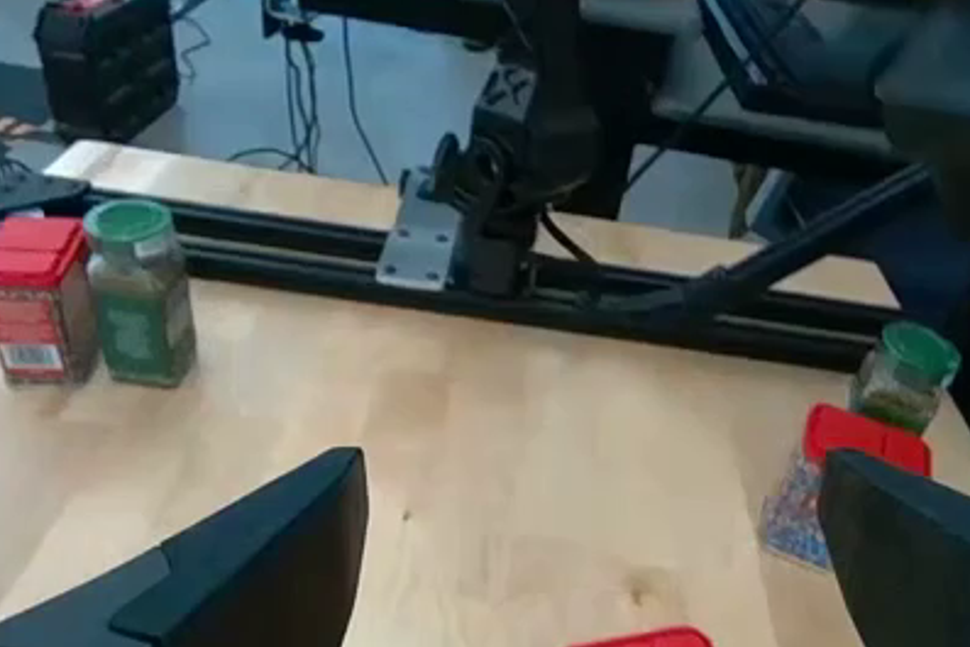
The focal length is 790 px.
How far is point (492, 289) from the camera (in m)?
0.576
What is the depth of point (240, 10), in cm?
330.5
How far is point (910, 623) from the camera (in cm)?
8.6
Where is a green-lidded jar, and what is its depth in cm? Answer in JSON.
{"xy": [140, 260], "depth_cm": 42.5}
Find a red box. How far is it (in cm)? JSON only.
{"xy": [28, 264], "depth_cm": 42.7}
